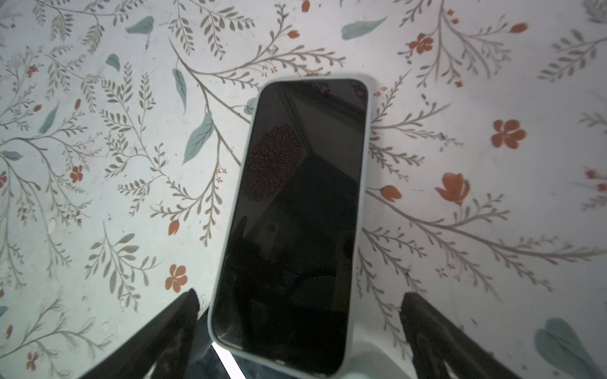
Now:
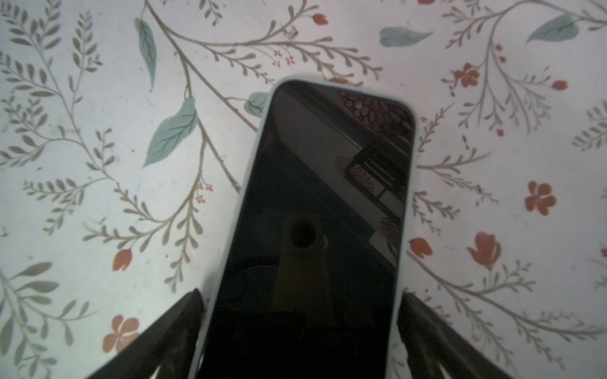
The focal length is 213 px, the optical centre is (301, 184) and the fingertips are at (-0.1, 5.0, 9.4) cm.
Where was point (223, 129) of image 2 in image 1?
[231, 128]
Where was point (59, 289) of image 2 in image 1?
[139, 250]
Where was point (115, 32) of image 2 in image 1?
[162, 81]
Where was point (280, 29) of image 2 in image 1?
[265, 50]
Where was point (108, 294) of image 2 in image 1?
[166, 251]
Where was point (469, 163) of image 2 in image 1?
[430, 115]
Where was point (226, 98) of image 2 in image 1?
[231, 107]
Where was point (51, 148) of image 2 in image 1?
[131, 161]
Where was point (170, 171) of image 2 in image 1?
[199, 164]
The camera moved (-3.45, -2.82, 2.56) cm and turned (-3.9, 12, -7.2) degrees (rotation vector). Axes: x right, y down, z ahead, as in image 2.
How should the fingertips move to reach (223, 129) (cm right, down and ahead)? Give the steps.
In image 1: (231, 128)
Lens distortion: small
Without the rotation = (231, 128) rotated by (3.9, -12, 7.2) degrees = (185, 93)
Parallax in x = 185 − 223 = -38 px
Pixels from centre = 185 − 301 = -116 px
Depth = (focal length × move right − pixels from centre × move ahead) ÷ parallax = (213 × (-3.45) − (-116) × 2.56) ÷ (-38) = (-734.85 − (-296.96)) ÷ (-38) = -437.89 ÷ (-38) = 11.5 cm
Right of the camera ≈ -4.2 cm
Down from the camera ≈ -2.8 cm
From the fingertips = (right, down, depth) − fingertips = (-4.2, -2.8, 11.5) − (-0.1, 5.0, 9.4) = (-4.1, -7.8, 2.1) cm
Would closing now pinch that exact spot? no
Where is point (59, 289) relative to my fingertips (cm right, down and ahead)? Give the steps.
In image 1: (139, 250)
Lens distortion: small
Without the rotation = (139, 250) rotated by (3.9, -12, 7.2) degrees = (50, 219)
Parallax in y = 219 − 289 = -70 px
Pixels from centre = 219 − 184 = 35 px
Depth = (focal length × move down − pixels from centre × move ahead) ÷ parallax = (213 × (-2.82) − 35 × 2.56) ÷ (-70) = (-600.66 − 89.6) ÷ (-70) = -690.26 ÷ (-70) = 9.9 cm
Right of the camera ≈ -11.3 cm
Down from the camera ≈ 4.6 cm
From the fingertips = (right, down, depth) − fingertips = (-11.3, 4.6, 9.9) − (-0.1, 5.0, 9.4) = (-11.2, -0.4, 0.5) cm
Would closing now pinch that exact spot? no
